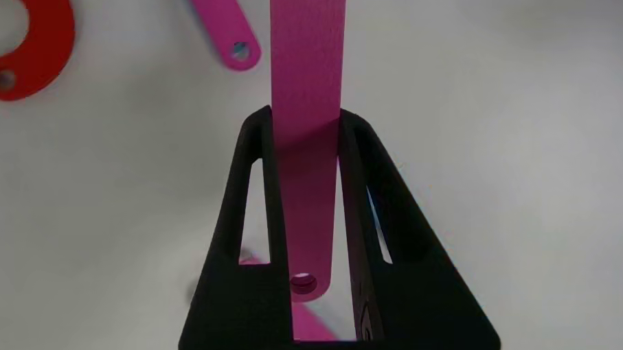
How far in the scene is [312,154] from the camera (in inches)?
4.78

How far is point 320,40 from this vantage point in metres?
0.106

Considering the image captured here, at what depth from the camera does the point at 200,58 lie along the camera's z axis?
8.21 inches

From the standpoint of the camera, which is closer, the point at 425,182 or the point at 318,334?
the point at 318,334

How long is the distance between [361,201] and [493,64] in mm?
219

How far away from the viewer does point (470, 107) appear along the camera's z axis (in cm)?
27.1

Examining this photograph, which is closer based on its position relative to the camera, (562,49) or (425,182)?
(425,182)

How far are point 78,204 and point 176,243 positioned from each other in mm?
48

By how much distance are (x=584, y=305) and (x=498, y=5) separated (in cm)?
20.7

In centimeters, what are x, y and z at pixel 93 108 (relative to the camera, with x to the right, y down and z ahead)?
(-9.9, -3.0, 19.2)

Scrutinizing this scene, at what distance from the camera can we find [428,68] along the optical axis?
0.847ft

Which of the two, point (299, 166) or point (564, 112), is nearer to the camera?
point (299, 166)

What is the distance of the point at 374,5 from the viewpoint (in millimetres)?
242

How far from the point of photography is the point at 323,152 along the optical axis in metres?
0.122

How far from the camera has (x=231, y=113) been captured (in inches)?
8.50

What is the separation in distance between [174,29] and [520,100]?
214 millimetres

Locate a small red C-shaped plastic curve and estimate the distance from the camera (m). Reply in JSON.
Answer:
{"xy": [51, 16], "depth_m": 0.178}

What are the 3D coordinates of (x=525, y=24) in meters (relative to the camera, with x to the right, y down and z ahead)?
(0.134, -0.095, 0.284)
